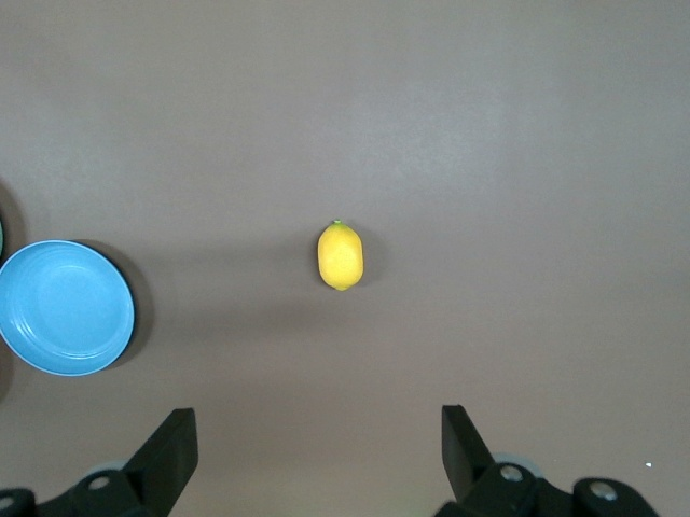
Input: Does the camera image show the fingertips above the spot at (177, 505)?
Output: Yes.
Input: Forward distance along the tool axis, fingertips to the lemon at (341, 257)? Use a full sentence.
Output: Along the tool axis, the lemon at (341, 257) sits beyond the tool tip by 373 millimetres.
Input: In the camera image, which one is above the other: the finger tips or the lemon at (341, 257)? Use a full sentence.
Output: In the camera image, the lemon at (341, 257) is above the finger tips.
